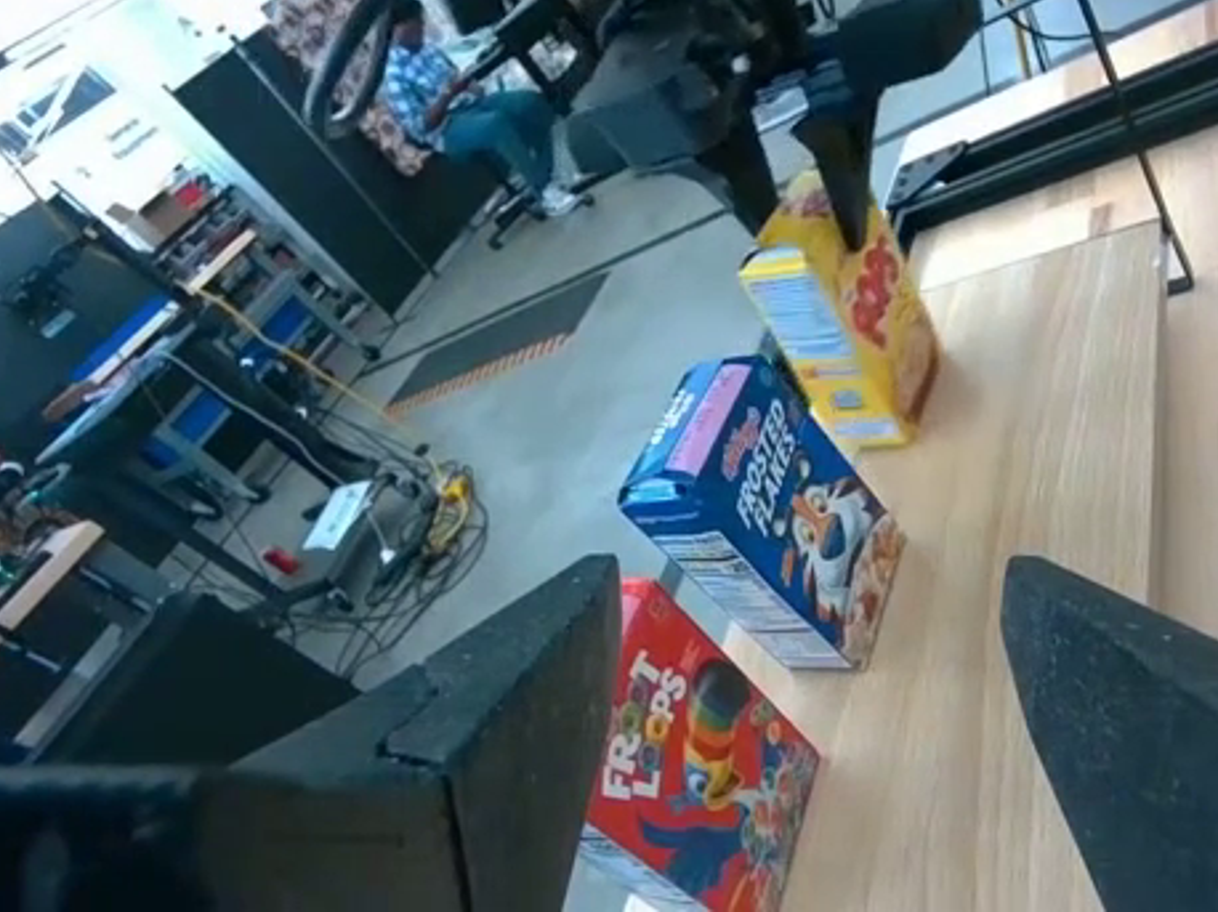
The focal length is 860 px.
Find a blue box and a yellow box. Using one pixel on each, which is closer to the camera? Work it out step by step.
Blue box: pixel (748, 501), depth ≈ 31.9 cm
Yellow box: pixel (839, 299), depth ≈ 39.4 cm
Comparison: 31.9 < 39.4
Answer: blue box
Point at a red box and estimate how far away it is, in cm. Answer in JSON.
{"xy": [695, 809], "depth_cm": 27.9}
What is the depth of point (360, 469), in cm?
341.3
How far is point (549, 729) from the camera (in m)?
0.078
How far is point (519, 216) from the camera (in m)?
5.273
